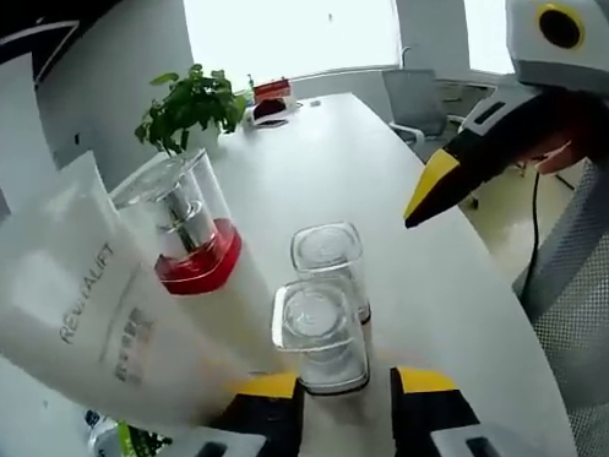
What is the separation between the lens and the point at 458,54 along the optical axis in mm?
1626

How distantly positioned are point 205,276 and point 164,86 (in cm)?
263.9

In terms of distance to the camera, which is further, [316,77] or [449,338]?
[316,77]

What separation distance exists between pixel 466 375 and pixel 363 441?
8.9 centimetres

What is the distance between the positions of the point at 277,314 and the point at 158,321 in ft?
0.13

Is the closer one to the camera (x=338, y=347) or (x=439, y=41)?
(x=338, y=347)

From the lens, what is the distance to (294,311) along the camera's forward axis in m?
0.08

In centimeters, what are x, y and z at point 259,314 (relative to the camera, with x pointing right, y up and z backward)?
(-2.3, -4.2, -12.4)

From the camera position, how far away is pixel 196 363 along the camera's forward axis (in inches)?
3.09

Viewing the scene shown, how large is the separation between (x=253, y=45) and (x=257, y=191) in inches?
81.41

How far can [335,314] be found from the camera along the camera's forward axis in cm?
7.9

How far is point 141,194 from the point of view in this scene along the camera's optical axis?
8.1 centimetres

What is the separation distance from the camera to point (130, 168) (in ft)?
7.65

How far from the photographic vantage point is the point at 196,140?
776 millimetres

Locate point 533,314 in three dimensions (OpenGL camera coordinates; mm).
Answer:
(215, -78, -164)

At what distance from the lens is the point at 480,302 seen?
18.5 centimetres

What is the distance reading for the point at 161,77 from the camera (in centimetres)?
69.3

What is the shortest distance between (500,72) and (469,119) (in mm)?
2774

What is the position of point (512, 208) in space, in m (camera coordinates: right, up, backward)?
(1.517, 0.186, -1.461)

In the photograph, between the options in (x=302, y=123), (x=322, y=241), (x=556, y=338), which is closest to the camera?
(x=322, y=241)

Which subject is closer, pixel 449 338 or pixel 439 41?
pixel 449 338

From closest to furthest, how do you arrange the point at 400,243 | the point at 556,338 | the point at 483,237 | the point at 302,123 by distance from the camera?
the point at 556,338, the point at 400,243, the point at 302,123, the point at 483,237

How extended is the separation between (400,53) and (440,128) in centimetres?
84.3
